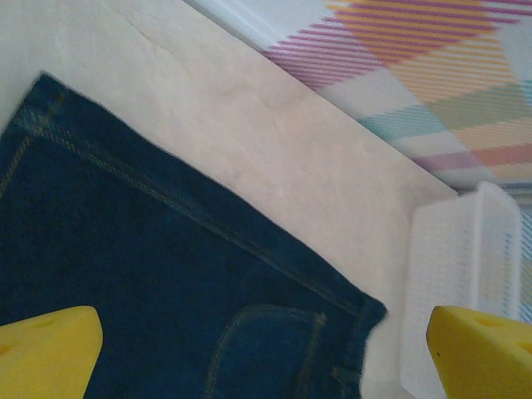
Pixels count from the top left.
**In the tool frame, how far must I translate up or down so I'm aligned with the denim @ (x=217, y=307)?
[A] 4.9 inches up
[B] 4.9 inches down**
[B]

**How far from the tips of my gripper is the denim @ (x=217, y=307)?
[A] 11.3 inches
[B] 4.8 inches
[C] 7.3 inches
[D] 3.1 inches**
[C]

